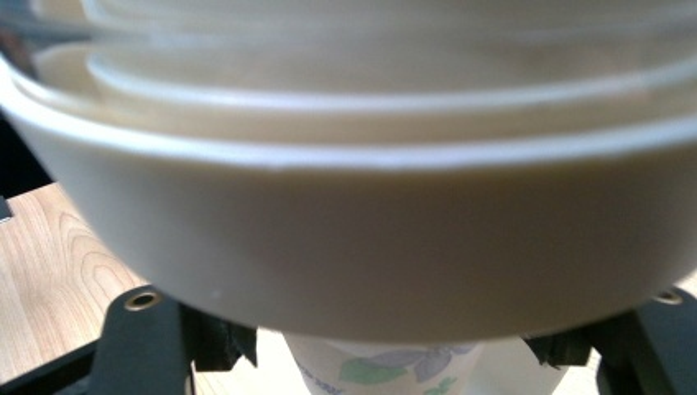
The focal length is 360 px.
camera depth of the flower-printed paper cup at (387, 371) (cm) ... 7.5
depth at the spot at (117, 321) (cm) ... 6.3
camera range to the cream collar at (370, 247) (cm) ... 5.2
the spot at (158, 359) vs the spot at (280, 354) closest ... spot at (158, 359)
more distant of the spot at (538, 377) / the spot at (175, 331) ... spot at (538, 377)
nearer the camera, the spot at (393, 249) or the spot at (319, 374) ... spot at (393, 249)
